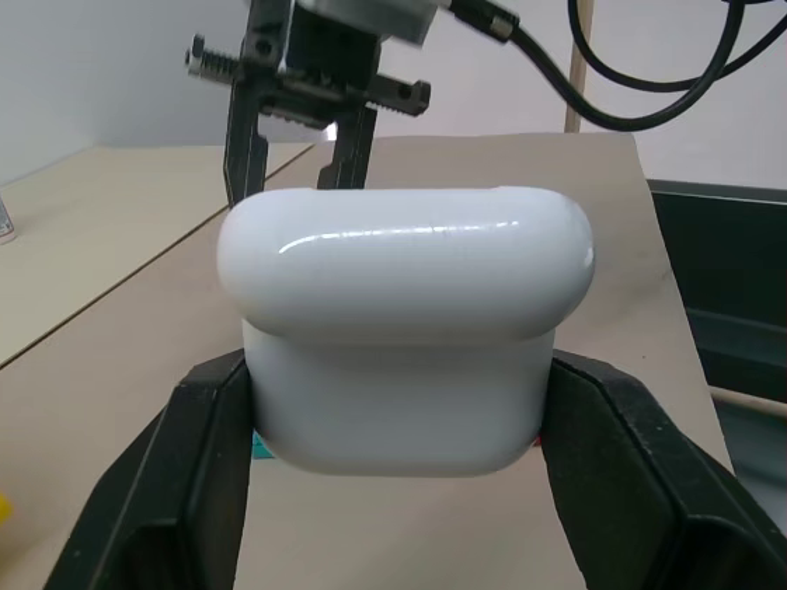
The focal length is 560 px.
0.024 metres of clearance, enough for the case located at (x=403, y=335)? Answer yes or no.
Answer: no
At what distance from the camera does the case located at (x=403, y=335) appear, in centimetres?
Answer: 7.6 centimetres
